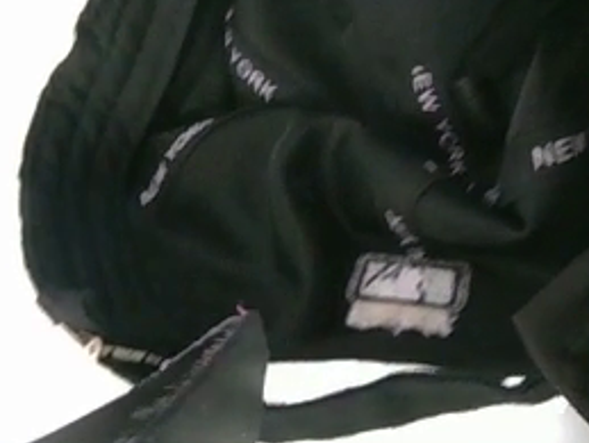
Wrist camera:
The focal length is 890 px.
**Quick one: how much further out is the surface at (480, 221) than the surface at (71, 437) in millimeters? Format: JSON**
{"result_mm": 105}

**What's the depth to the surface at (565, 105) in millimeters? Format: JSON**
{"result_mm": 195}

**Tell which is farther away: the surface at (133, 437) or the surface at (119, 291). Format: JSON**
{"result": "surface at (119, 291)"}

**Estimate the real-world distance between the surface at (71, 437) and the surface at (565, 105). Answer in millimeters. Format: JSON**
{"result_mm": 136}

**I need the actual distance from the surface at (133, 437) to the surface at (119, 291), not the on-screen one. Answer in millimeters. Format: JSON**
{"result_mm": 153}

